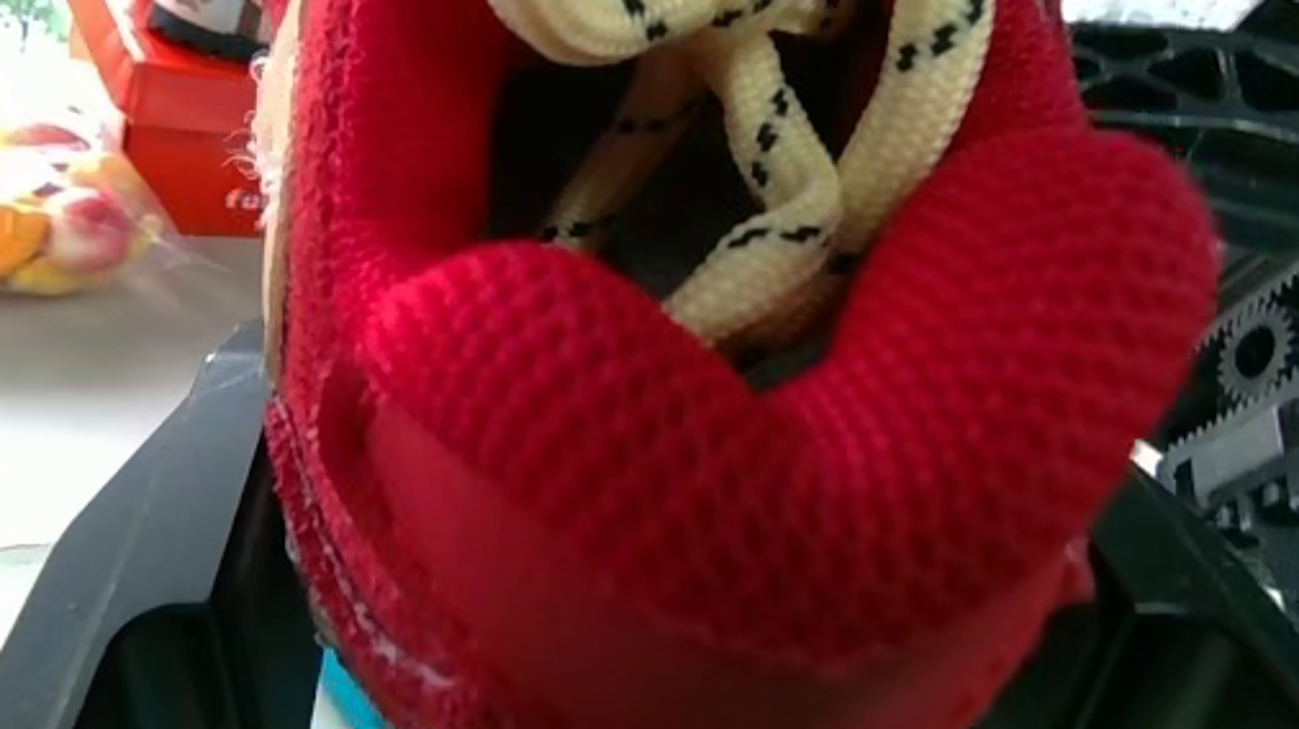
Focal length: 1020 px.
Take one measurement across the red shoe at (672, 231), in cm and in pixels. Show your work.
Real size ≈ 5.5 cm
Opposite edges: (272, 262), (1191, 191)
Apparent size = √((1191 - 272)² + (262 - 191)²) = 922 px
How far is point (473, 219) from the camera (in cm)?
6.6
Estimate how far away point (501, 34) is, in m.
0.065
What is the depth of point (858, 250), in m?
0.063
